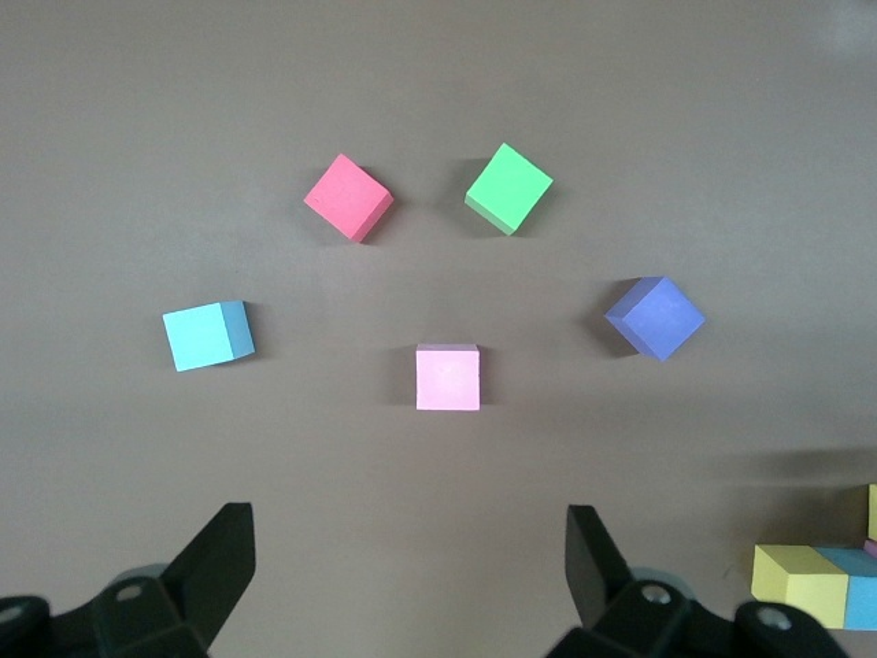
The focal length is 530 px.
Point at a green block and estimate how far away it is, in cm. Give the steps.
Pixel: (510, 185)
Opposite edges: (483, 172), (531, 207)
Apparent size = √((531 - 483)² + (207 - 172)²) = 59 px
True size ≈ 5.8 cm
Distance from the camera = focal length · true size / apparent size = 530 · 5.8 / 59 = 52.1 cm
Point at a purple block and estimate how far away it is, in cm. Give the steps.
Pixel: (652, 315)
Opposite edges: (630, 290), (682, 343)
Apparent size = √((682 - 630)² + (343 - 290)²) = 74 px
True size ≈ 7.5 cm
Distance from the camera = focal length · true size / apparent size = 530 · 7.5 / 74 = 53.7 cm
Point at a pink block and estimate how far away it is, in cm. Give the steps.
Pixel: (346, 198)
Opposite edges: (330, 222), (367, 176)
Apparent size = √((367 - 330)² + (222 - 176)²) = 59 px
True size ≈ 5.7 cm
Distance from the camera = focal length · true size / apparent size = 530 · 5.7 / 59 = 51.2 cm
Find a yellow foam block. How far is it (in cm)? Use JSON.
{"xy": [789, 575], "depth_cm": 55.0}
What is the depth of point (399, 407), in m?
0.593
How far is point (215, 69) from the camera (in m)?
0.555
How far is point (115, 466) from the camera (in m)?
0.600
